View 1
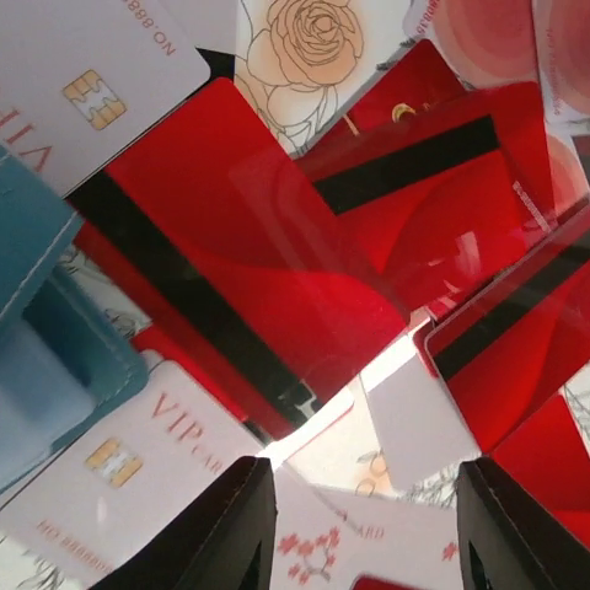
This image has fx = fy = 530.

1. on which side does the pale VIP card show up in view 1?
left
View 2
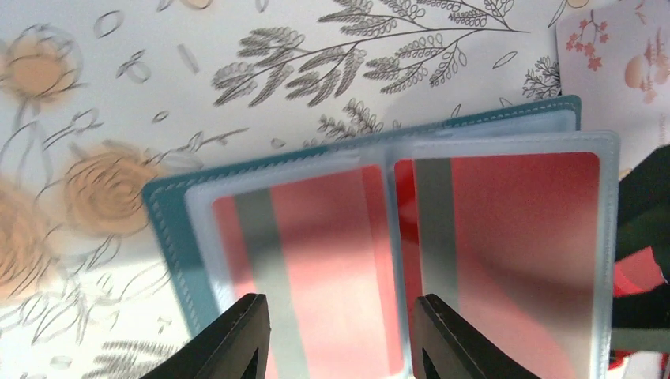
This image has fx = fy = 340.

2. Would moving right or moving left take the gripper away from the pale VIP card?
left
